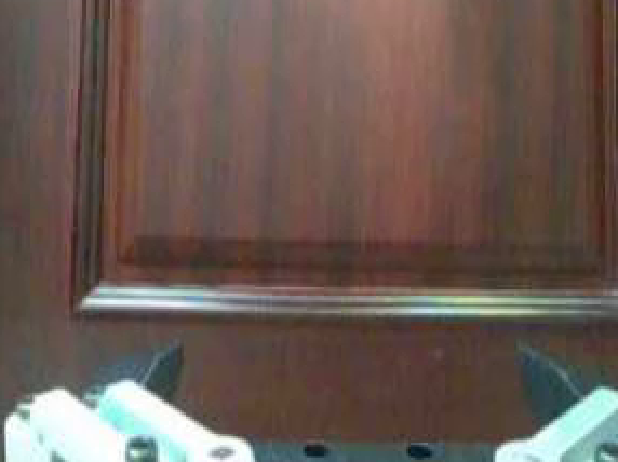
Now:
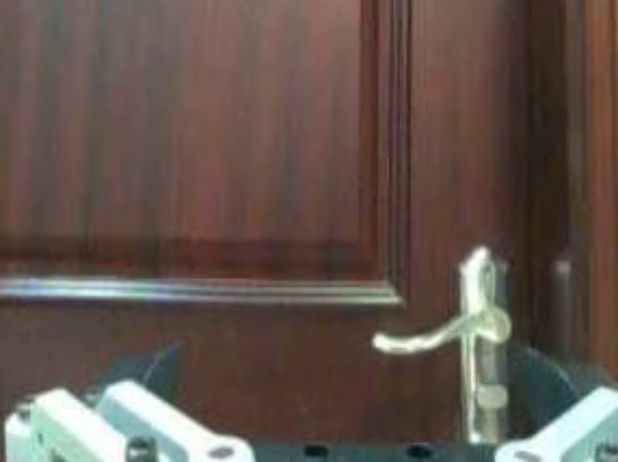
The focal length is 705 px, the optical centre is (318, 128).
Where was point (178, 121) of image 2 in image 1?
[369, 104]
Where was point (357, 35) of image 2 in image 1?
[577, 3]
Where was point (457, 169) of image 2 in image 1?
out of view
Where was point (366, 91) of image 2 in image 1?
[589, 69]
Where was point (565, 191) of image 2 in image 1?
out of view
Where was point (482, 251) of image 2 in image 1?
out of view
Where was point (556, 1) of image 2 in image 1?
out of view
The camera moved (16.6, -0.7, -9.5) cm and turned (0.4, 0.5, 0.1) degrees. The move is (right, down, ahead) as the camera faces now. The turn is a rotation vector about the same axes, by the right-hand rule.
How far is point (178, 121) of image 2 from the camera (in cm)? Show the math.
In image 1: (369, 104)
Lens distortion: small
Without the rotation = (369, 104) rotated by (-0.4, -0.5, -0.1) degrees = (363, 109)
Parallax in x = 363 - 178 = 185 px
Pixels from centre = 363 - 318 = 45 px
Depth = (focal length * move right - pixels from centre * move ahead) / parallax = (705 * 16.6 - 45 * (-9.5)) / 185 = (11703 - (-427.5)) / 185 = 12130.5 / 185 = 65.6 cm
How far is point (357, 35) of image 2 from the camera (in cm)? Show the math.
In image 1: (577, 3)
Lens distortion: small, but non-square pixels can throw off triangulation
Estimated depth: about 66.2 cm
